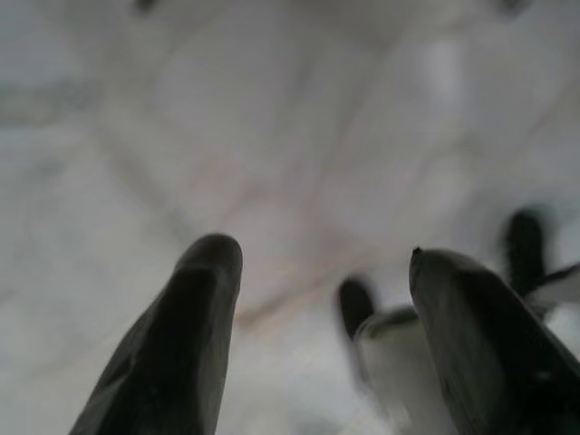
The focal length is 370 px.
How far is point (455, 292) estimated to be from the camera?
0.075 metres

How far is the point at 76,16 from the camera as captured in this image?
0.804m

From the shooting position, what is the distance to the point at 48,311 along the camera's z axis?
766 mm

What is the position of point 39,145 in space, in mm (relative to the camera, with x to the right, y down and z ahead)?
(-537, -155, 796)

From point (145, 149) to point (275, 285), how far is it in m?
0.385

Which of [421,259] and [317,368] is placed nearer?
[421,259]

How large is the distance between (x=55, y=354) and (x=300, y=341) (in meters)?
0.516

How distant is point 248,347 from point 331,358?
0.145 metres

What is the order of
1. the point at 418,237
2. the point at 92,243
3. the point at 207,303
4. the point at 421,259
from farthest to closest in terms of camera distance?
the point at 92,243 > the point at 418,237 > the point at 421,259 > the point at 207,303

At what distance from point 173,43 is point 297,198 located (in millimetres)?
448

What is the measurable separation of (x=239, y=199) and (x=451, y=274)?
58.9 cm

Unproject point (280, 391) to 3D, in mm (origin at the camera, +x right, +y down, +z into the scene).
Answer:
(-16, 305, 649)

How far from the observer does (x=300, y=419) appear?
648 millimetres

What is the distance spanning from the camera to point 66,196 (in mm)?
778

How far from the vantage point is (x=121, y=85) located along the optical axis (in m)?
0.784

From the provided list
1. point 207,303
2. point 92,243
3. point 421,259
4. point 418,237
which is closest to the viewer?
point 207,303

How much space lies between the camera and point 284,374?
2.125ft

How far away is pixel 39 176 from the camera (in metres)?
0.790

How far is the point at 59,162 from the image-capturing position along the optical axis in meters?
0.787

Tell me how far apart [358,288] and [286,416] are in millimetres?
260

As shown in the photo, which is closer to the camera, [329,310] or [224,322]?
[224,322]

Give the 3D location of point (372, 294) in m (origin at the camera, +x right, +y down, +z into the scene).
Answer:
(0.141, 0.132, 0.629)

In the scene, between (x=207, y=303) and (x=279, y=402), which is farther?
(x=279, y=402)
